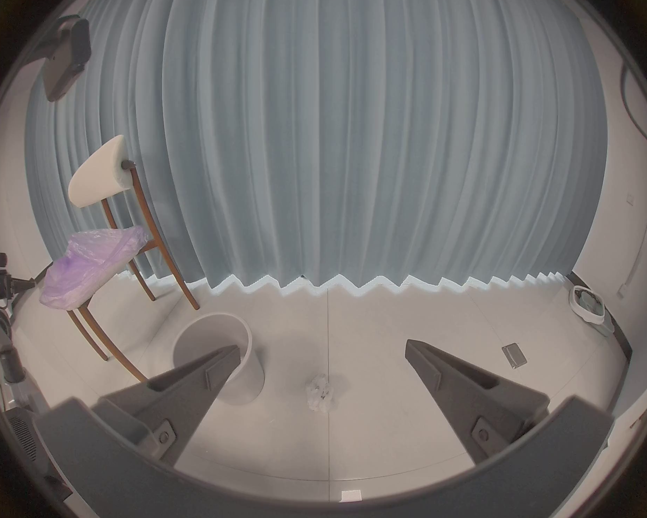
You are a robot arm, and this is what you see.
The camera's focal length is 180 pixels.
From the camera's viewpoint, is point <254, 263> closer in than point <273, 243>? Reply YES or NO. NO
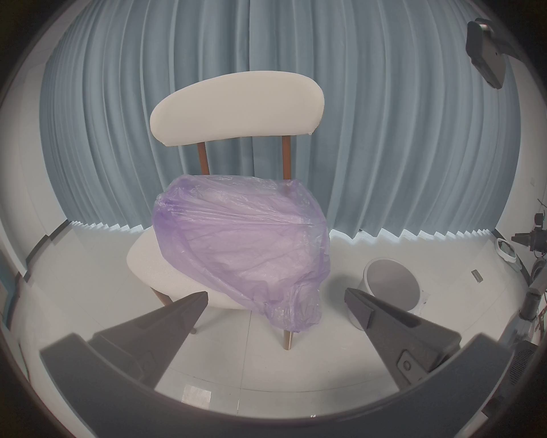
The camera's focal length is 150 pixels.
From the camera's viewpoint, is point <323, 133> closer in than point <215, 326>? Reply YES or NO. NO
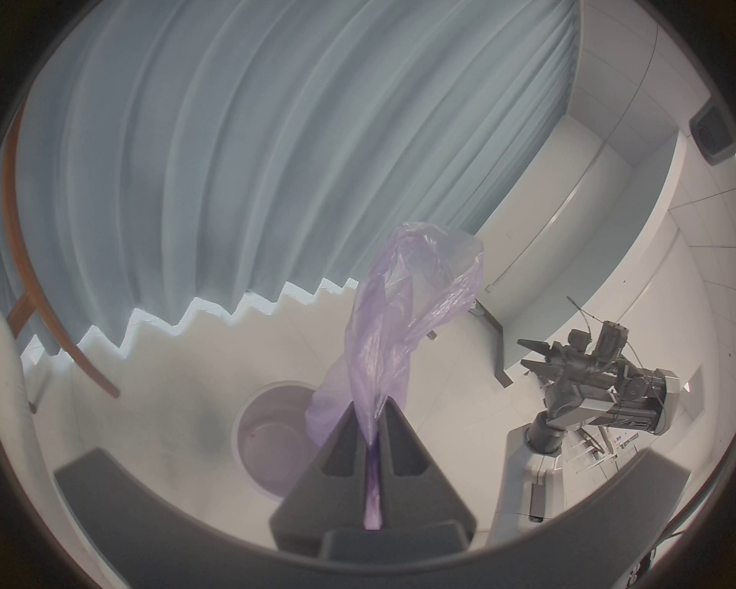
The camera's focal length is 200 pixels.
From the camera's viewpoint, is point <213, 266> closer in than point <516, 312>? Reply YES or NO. YES
